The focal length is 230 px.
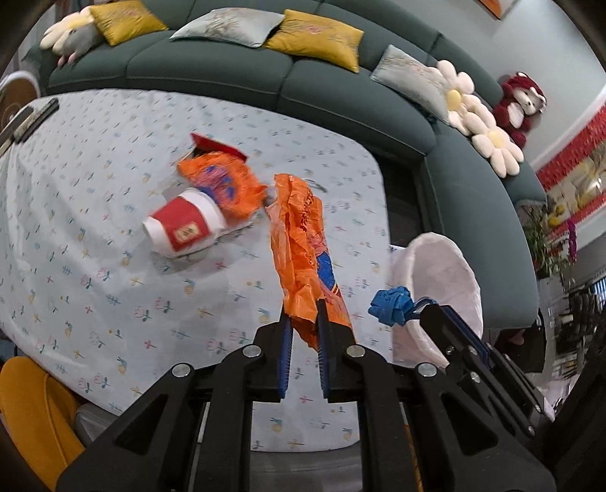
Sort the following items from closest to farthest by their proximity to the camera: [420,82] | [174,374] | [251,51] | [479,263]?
[174,374] < [479,263] < [251,51] < [420,82]

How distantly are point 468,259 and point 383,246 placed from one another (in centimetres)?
44.2

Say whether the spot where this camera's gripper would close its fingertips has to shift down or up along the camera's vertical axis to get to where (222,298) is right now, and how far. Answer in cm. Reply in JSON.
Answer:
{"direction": "down", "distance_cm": 2.9}

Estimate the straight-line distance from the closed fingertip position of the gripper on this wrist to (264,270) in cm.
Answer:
17.4

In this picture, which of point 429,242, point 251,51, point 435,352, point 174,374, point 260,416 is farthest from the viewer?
point 251,51

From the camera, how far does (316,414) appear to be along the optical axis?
9.23 inches

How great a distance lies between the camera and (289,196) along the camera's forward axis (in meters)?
0.164

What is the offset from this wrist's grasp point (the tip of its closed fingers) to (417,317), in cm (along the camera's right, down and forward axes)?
(8.0, 1.6, 1.5)

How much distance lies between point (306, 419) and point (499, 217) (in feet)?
3.406

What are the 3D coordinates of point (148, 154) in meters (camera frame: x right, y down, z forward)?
(-0.265, -0.156, 0.310)

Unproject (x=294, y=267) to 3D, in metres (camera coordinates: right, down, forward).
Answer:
(-0.005, 0.012, 0.128)

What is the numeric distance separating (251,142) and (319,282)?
1.182 feet

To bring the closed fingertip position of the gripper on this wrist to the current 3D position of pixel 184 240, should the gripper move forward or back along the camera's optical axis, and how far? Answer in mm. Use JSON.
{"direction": "forward", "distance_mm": 106}

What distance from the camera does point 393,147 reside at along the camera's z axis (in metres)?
0.899

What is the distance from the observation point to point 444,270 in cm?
45.9

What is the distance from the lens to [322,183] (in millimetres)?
399

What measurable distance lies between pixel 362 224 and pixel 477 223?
0.570 m

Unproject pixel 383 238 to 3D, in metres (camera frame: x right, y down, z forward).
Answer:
(0.138, -0.012, 0.389)

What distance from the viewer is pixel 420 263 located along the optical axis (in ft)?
1.566

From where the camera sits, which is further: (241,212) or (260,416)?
(241,212)

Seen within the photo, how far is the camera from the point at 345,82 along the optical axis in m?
0.758

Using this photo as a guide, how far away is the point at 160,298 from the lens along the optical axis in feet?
0.774

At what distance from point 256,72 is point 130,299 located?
843 mm

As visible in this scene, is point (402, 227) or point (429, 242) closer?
point (429, 242)

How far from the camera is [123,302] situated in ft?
0.702

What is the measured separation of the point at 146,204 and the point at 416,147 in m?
1.002

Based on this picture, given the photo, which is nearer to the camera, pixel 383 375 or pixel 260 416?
pixel 383 375
